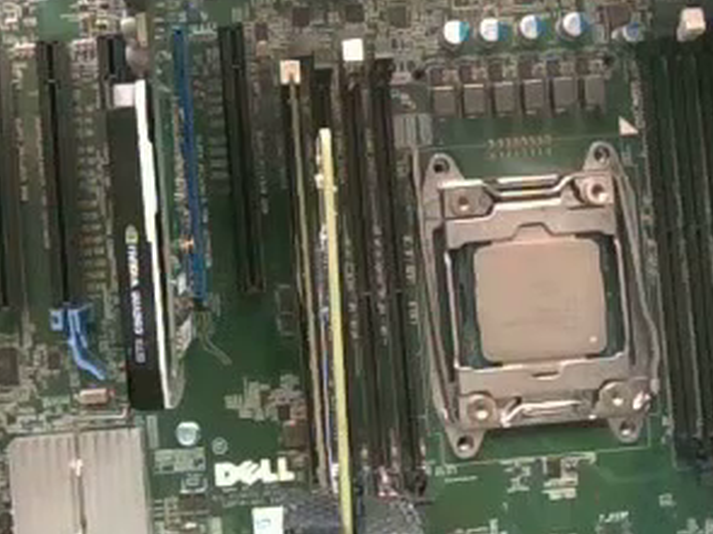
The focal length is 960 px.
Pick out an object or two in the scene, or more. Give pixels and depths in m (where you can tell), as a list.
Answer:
- processor socket (540, 303): 0.328 m
- ram (337, 351)

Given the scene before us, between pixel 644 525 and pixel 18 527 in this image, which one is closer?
pixel 18 527

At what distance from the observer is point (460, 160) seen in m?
0.331

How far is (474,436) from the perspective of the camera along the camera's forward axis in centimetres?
33.4

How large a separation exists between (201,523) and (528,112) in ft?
0.582

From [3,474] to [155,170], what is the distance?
0.135 metres

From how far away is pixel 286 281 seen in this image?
32.7 centimetres

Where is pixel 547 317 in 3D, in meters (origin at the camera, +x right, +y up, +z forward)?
(0.063, -0.016, 0.329)

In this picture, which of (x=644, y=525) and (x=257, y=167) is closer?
(x=257, y=167)

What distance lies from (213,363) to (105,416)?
0.040 meters

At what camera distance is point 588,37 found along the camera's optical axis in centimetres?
33.3

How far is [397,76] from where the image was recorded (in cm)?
32.8

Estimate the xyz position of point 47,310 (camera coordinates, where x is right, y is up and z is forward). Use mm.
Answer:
(-105, -15, 320)

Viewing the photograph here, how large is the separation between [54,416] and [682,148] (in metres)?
0.233

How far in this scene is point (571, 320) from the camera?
1.081 ft

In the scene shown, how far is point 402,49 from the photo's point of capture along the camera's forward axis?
32.7cm

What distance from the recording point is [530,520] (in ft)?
1.114
